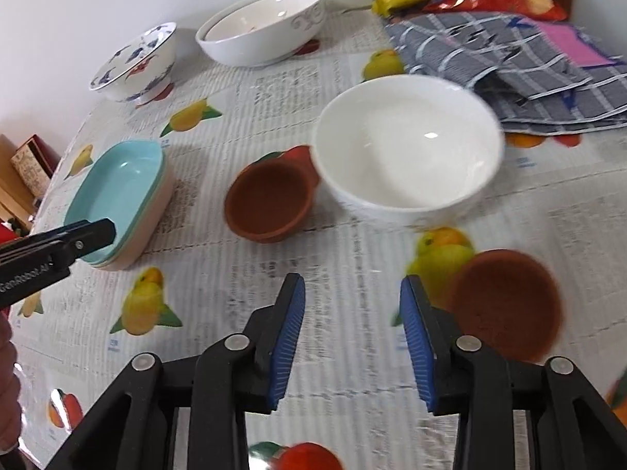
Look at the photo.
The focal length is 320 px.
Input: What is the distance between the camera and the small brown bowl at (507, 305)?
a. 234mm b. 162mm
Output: b
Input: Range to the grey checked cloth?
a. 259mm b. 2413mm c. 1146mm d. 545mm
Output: a
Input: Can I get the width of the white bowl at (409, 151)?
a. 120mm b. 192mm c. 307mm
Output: a
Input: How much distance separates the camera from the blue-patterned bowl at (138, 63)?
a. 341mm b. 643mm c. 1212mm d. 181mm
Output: a
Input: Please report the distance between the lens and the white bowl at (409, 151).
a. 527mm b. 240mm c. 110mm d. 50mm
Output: b
